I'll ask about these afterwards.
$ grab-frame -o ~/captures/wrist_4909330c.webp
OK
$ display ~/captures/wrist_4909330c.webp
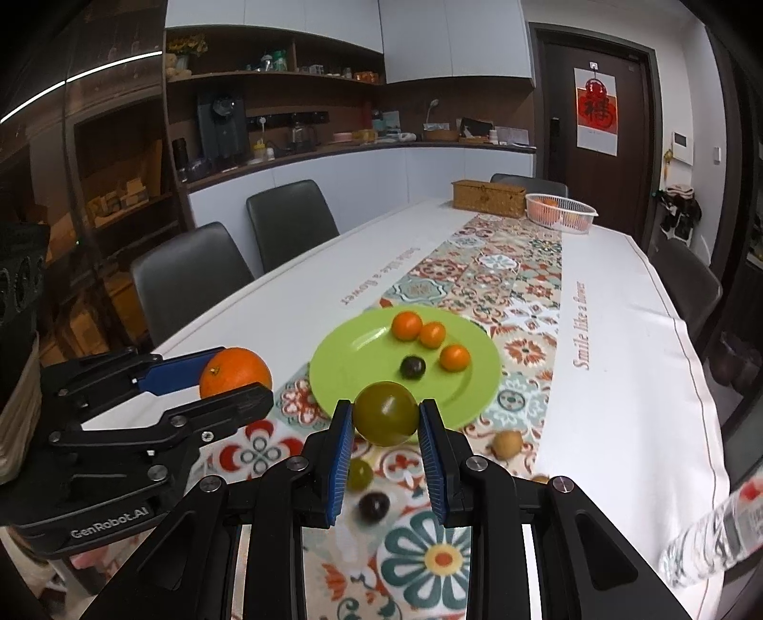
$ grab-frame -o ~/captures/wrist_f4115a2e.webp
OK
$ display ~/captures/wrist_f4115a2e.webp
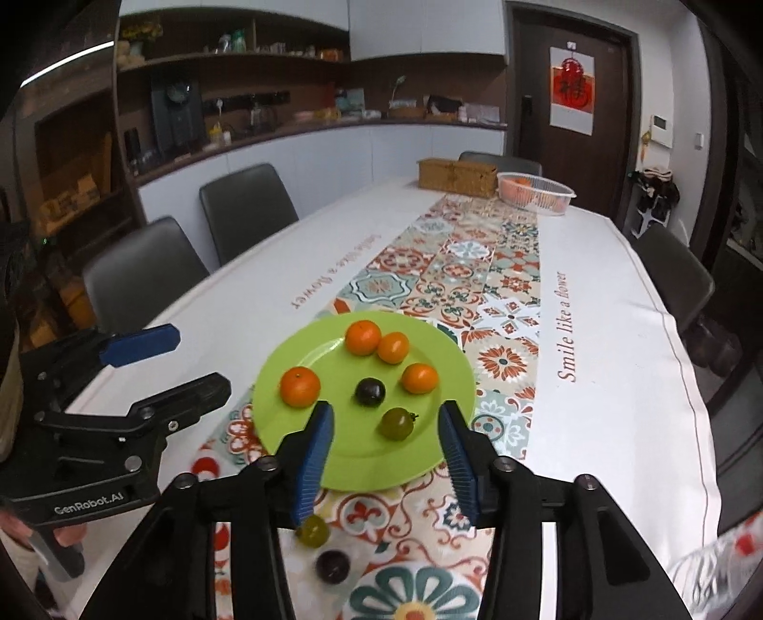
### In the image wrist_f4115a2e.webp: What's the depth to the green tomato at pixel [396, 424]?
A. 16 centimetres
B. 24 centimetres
B.

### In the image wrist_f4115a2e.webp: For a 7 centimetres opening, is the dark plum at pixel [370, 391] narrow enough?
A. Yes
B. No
A.

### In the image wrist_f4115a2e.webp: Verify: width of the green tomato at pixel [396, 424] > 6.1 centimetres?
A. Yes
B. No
B.

